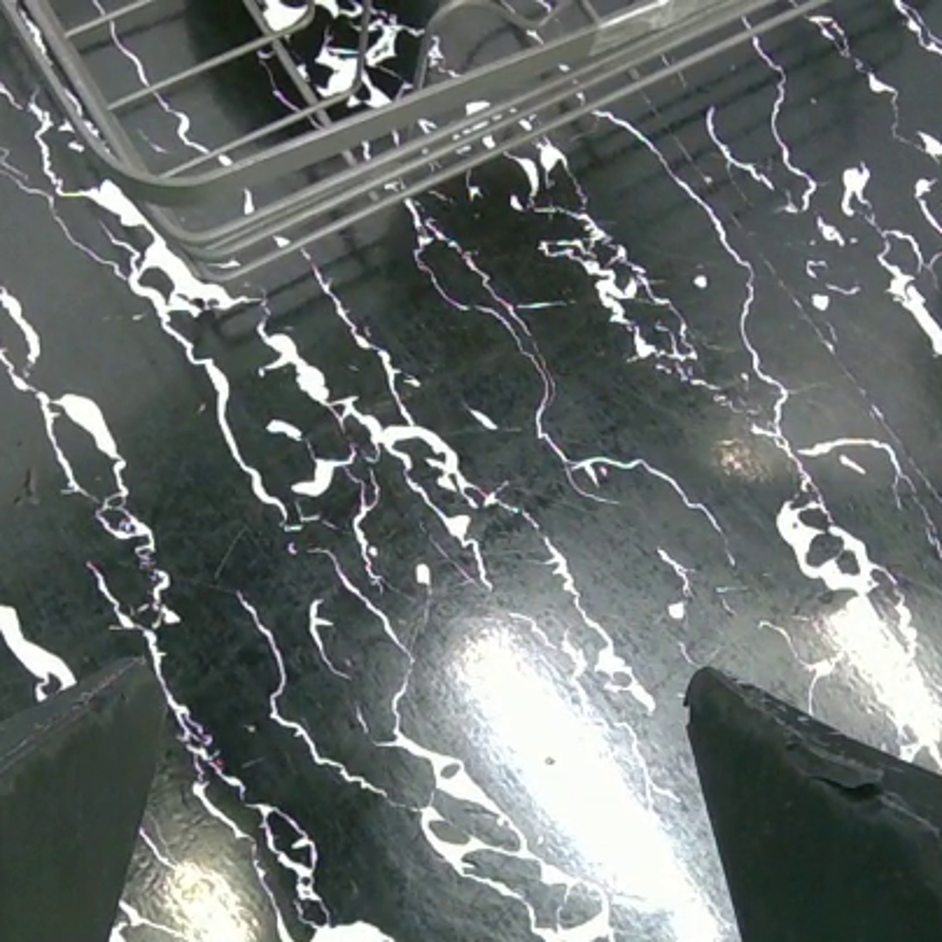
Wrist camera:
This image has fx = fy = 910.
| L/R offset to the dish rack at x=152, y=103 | left 4.0 in |
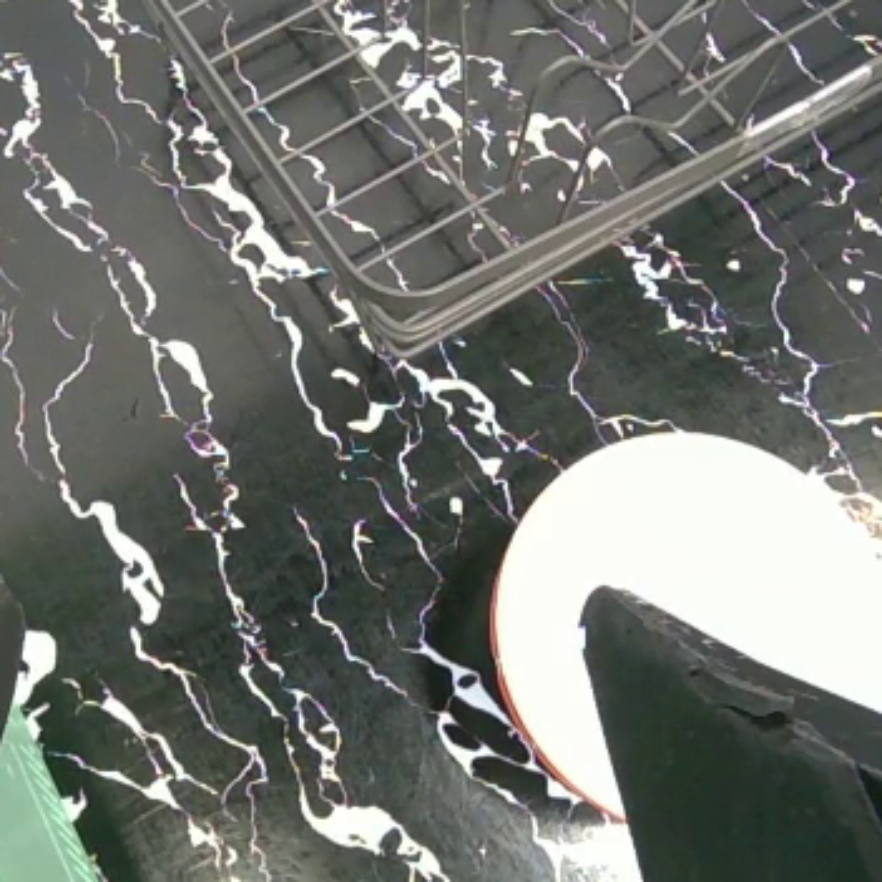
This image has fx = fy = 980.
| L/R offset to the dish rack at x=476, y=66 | right 2.8 in |
